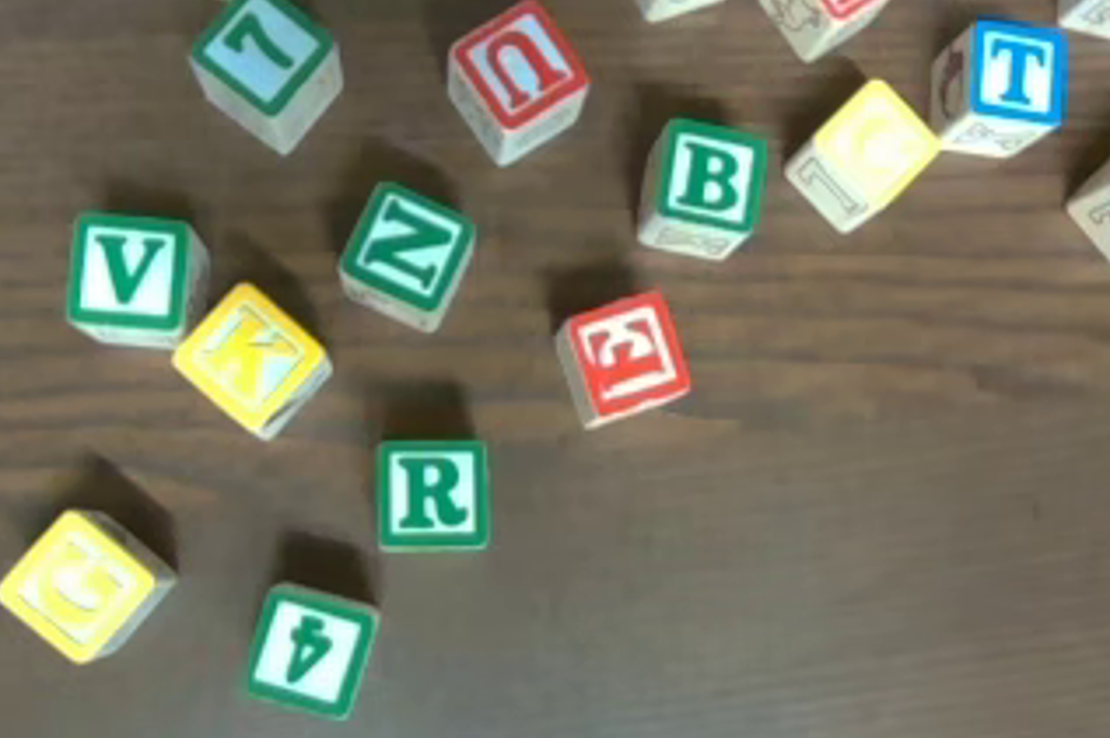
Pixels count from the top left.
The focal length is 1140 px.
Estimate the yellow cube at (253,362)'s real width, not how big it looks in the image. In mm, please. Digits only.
34
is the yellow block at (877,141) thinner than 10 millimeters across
no
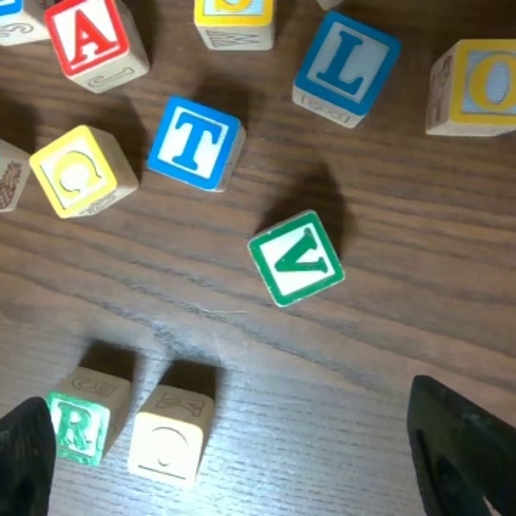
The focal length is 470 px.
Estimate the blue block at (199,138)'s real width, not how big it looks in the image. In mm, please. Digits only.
32
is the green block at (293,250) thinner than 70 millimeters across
yes
